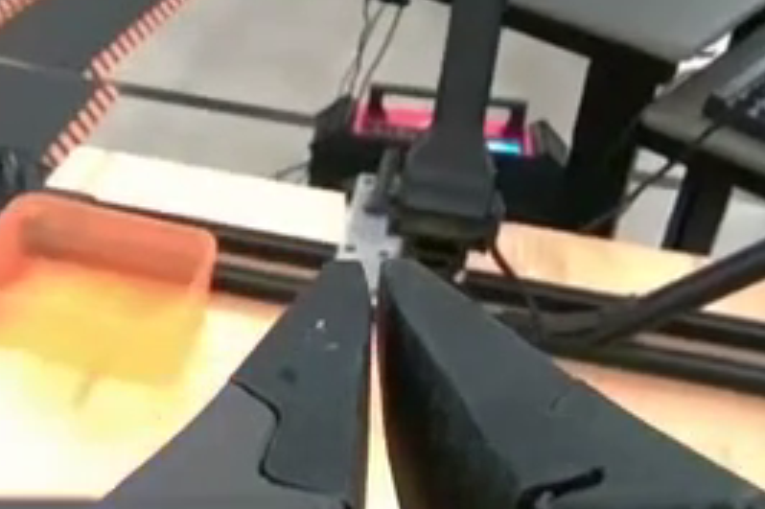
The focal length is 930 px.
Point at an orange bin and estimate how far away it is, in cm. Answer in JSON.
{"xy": [81, 277], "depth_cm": 80.3}
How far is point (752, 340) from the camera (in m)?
0.778
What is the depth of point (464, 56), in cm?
70.0
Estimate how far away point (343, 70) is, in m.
3.003
